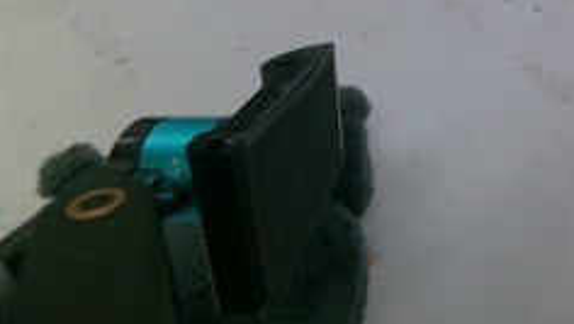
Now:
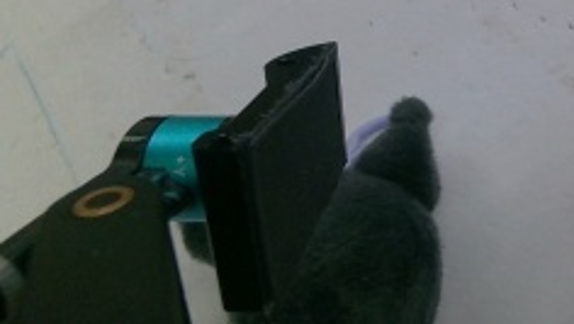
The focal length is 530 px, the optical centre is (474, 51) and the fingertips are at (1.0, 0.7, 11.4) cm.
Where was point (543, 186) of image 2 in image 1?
[495, 187]
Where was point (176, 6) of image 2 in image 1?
out of view
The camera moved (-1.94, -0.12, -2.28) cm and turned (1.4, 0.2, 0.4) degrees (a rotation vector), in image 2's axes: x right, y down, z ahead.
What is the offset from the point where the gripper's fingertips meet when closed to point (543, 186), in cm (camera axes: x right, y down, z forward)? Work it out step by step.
Same point in image 1: (495, 187)
Lens distortion: small
With the camera's turn undone = (495, 187) rotated by (-1.4, -0.2, -0.4) degrees = (494, 201)
Shift in x = 494 - 543 = -49 px
Pixels from centre = 494 - 474 = 20 px
Depth = (focal length × move right - pixels from centre × move ahead) / shift = (530 × (-1.94) - 20 × (-2.28)) / (-49) = (-1028.2 - (-45.6)) / (-49) = -982.6 / (-49) = 20.1 cm
Right of the camera = (x - centre x) × depth / focal length = (543 - 474) × 20.1 / 530 = 2.6 cm
Down from the camera = (y - centre y) × depth / focal length = (186 - 51) × 20.1 / 530 = 5.1 cm
Offset = (right, down, depth) - fingertips = (2.6, 5.1, 20.1) - (1.0, 0.7, 11.4) = (1.6, 4.4, 8.7) cm
If I closed now, would that point be between the fingertips? no
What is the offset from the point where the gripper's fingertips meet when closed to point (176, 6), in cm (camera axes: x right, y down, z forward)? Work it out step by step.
Same point in image 1: out of view, so can't triangulate
Depth by eye ≈ 28.8 cm
Right of the camera ≈ -16.4 cm
Down from the camera ≈ -2.5 cm
Offset = (right, down, depth) - fingertips = (-16.4, -2.5, 28.8) - (1.0, 0.7, 11.4) = (-17.4, -3.2, 17.4) cm
If I closed now, would that point be between the fingertips? no
